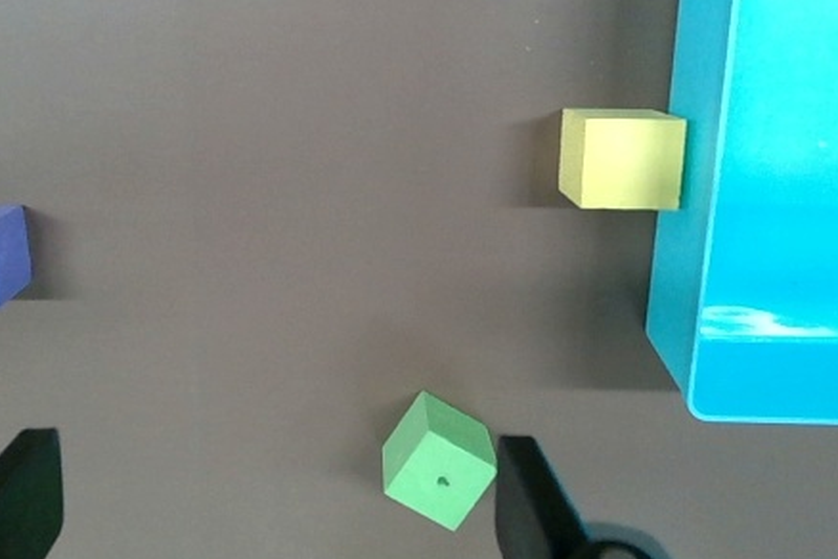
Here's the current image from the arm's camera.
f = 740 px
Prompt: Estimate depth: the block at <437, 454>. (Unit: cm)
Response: 52.3cm

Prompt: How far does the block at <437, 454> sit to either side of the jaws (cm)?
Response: right 8.7cm

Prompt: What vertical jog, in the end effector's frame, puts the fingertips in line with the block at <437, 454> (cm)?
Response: down 17.4cm

